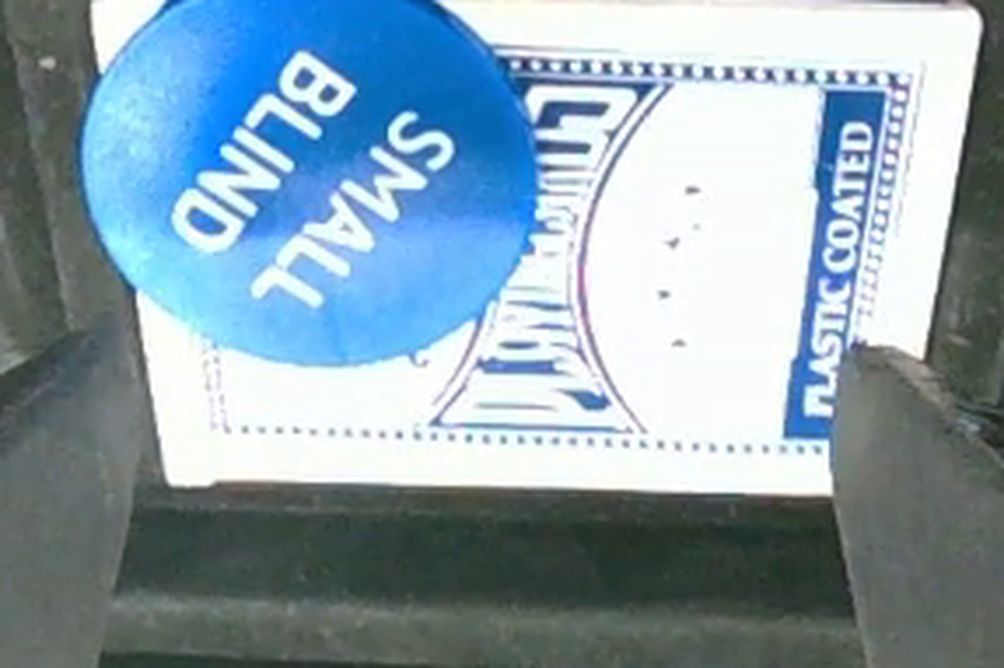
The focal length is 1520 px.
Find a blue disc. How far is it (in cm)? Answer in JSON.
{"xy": [309, 180], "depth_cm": 16.1}
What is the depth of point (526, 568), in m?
0.188
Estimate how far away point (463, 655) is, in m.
0.186
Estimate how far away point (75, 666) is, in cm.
12.7
